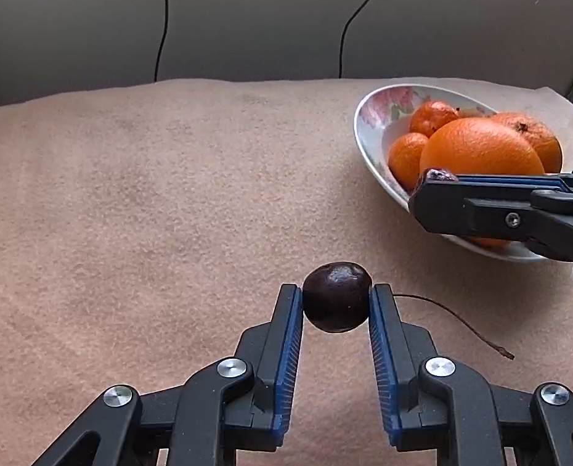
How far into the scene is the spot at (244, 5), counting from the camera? 373 millimeters
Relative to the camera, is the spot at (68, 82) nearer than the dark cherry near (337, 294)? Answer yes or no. no
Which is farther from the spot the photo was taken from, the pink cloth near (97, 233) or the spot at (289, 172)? the spot at (289, 172)
